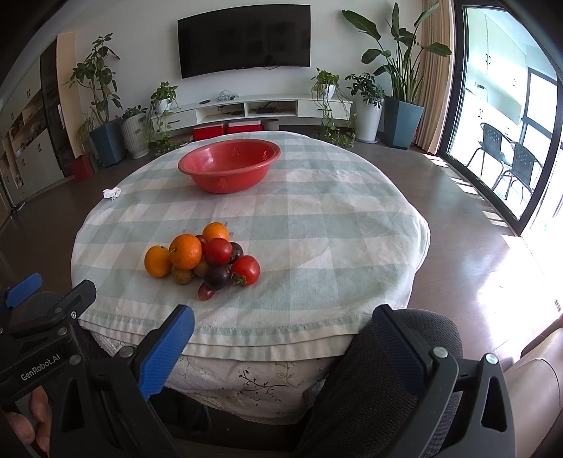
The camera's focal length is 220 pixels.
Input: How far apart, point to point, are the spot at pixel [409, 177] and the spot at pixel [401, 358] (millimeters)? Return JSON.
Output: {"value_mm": 1805}
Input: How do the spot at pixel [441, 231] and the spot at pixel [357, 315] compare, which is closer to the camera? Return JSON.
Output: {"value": "spot at pixel [357, 315]"}
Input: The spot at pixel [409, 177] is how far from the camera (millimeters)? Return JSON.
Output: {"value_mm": 1465}
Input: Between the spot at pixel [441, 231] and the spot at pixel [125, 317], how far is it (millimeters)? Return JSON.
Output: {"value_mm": 1409}
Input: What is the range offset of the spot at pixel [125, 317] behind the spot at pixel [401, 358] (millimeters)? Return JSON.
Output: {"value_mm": 127}
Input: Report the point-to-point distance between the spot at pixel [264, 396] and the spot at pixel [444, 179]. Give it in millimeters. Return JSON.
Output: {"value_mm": 2151}
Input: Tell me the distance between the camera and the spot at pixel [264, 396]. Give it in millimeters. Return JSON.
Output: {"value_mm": 169}
